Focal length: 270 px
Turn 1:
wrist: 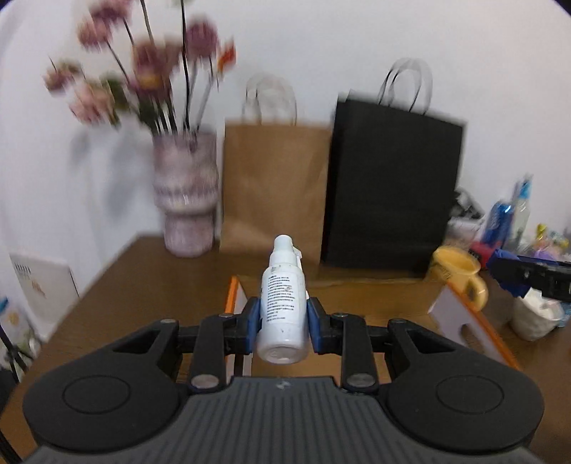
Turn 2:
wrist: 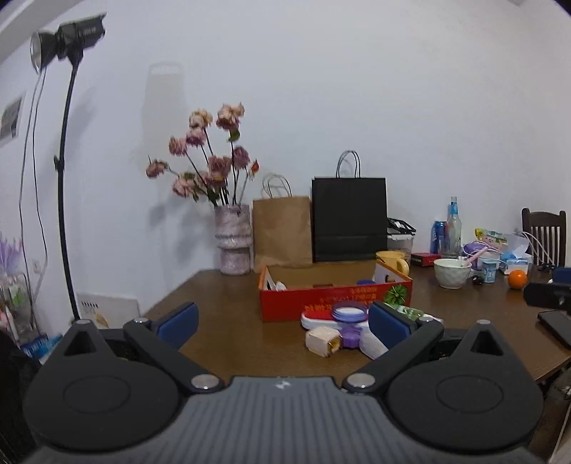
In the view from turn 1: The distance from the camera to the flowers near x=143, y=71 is 0.279 metres.
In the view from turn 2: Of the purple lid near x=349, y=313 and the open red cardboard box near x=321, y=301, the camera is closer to the purple lid.
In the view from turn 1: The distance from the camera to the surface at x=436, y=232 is 0.492 metres.
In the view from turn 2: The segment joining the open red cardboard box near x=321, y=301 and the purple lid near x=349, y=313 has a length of 0.083 metres.
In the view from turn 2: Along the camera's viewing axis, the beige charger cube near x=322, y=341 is 0.390 metres out.
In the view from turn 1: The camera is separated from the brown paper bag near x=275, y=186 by 0.506 metres.
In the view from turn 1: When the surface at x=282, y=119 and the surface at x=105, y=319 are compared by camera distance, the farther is the surface at x=282, y=119.
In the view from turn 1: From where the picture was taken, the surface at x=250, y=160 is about 0.502 metres away.
